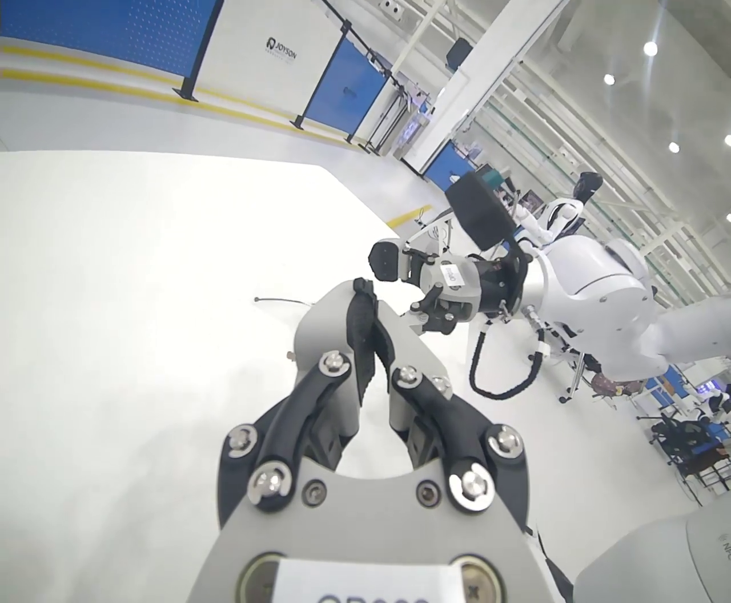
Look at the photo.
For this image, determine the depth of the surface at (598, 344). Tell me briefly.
The surface at (598, 344) sits 28.5cm from the camera.
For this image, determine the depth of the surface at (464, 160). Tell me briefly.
The surface at (464, 160) sits 510.8cm from the camera.
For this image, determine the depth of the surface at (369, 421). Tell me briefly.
The surface at (369, 421) sits 30.9cm from the camera.
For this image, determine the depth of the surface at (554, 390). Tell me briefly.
The surface at (554, 390) sits 243.4cm from the camera.
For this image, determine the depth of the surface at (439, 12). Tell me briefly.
The surface at (439, 12) sits 402.6cm from the camera.
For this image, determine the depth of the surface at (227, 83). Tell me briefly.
The surface at (227, 83) sits 214.8cm from the camera.
